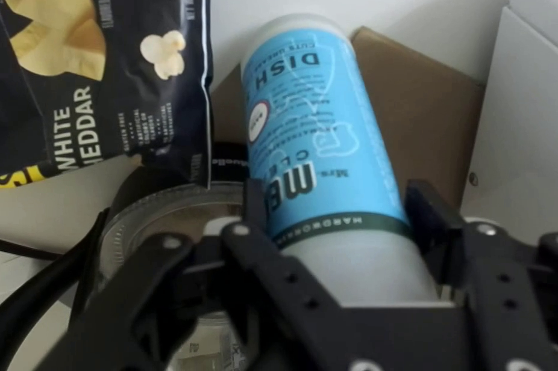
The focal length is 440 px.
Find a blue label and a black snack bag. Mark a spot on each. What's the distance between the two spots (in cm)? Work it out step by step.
Blue label: pixel (320, 164), depth ≈ 15.9 cm
Black snack bag: pixel (39, 59), depth ≈ 19.1 cm
Difference across the image ≈ 12.5 cm
Depth difference = 19.1 − 15.9 = 3.2 cm
Distance = √(difference across the image² + depth difference²) = √(12.5² + 3.2²) = 12.9 cm
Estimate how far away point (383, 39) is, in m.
0.246
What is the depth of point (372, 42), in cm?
24.6
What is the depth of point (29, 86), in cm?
19.2
